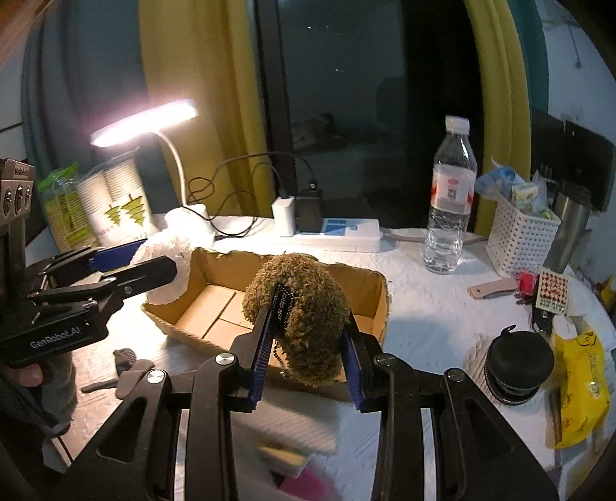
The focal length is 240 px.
- the bubble wrap at 162,251 z-depth: 15.4 centimetres
- farther object (the spot at pixel 106,311 | the spot at pixel 427,356): The spot at pixel 427,356
- the spot at pixel 309,69 depth value: 58.6 centimetres
